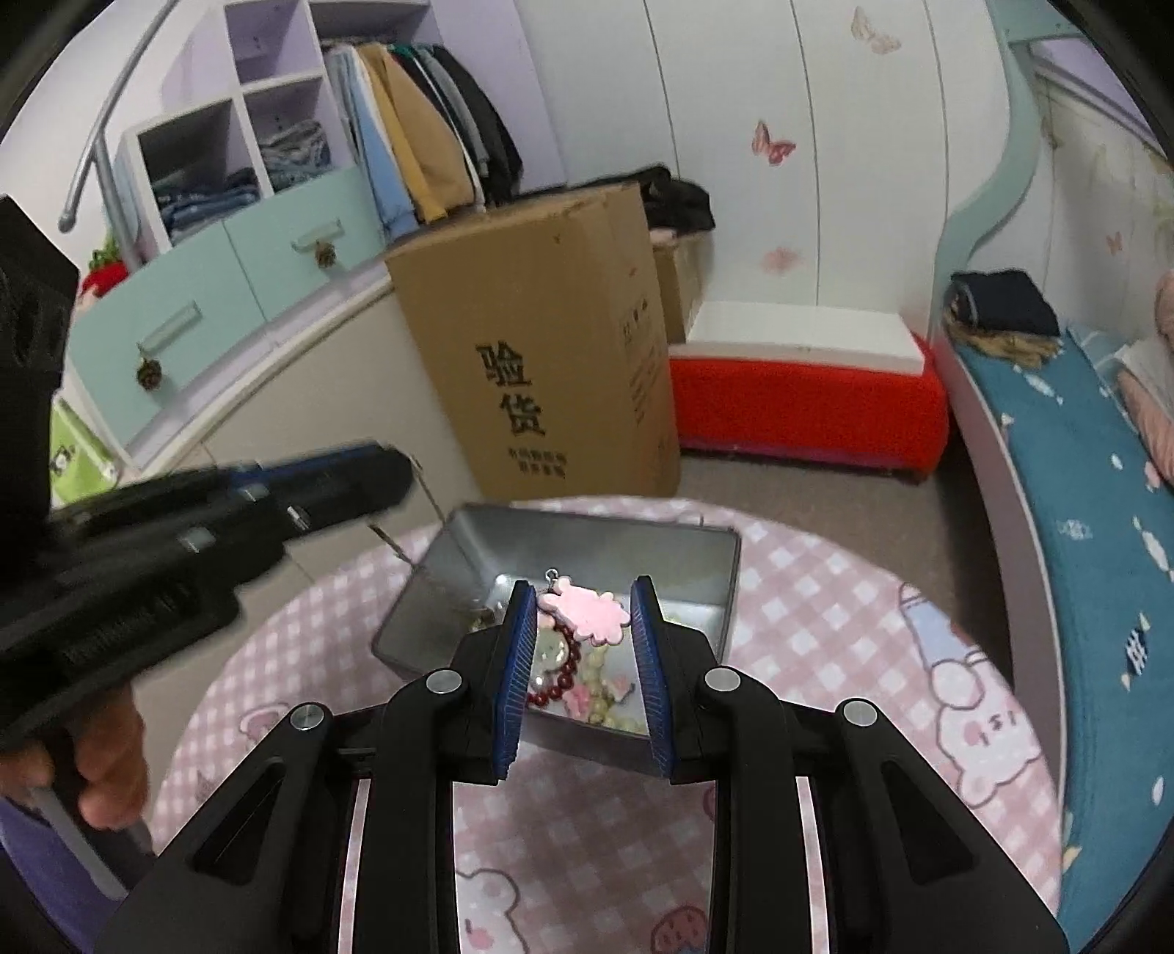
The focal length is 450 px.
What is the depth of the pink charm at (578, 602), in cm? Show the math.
True size: about 2.7 cm
Edge pixels: (555, 582), (621, 640)
Size in pixels = sqrt((621 - 555)^2 + (640 - 582)^2) = 88 px
Distance = focal length * true size / size in pixels = 450 * 2.7 / 88 = 13.8 cm
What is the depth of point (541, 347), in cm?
80.7
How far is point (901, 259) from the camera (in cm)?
95.6
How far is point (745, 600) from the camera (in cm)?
23.0
